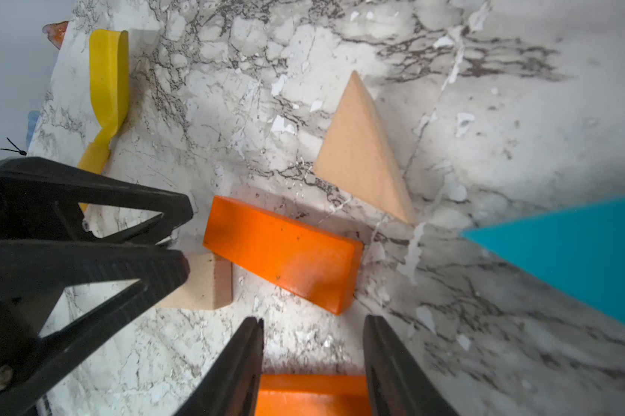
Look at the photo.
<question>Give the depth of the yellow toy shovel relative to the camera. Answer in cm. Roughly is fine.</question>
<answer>21 centimetres.</answer>
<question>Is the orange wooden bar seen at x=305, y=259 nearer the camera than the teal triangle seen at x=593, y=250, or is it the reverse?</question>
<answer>The teal triangle.</answer>
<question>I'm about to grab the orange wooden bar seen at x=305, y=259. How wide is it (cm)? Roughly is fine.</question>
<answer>3 centimetres.</answer>
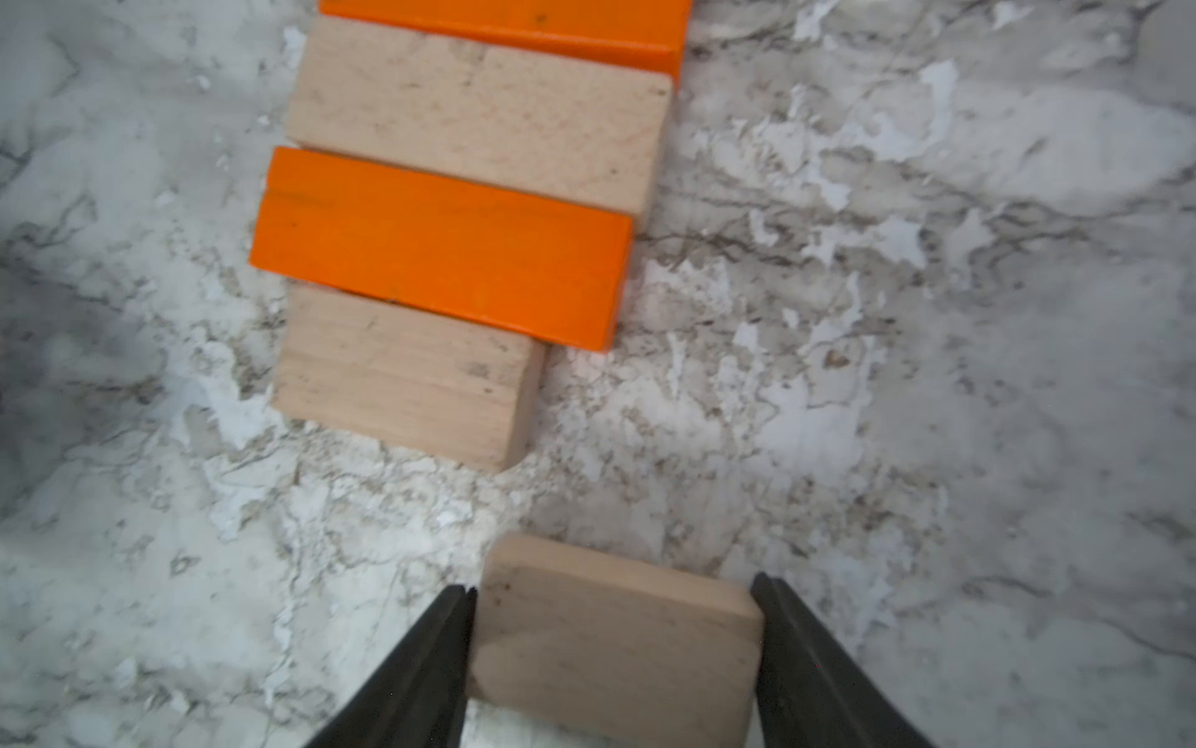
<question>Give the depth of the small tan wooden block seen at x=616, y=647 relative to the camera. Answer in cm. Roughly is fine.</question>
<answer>8 centimetres.</answer>
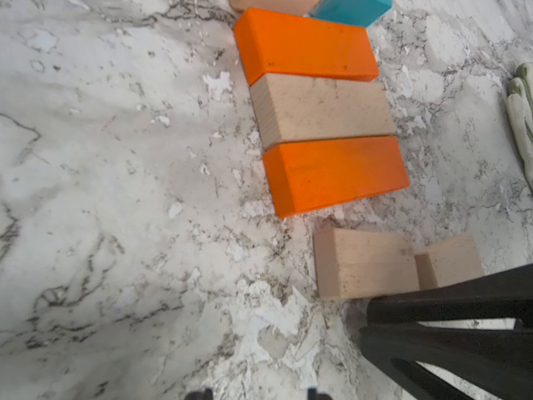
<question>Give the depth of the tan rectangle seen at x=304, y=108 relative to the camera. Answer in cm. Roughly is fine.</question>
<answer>17 centimetres.</answer>
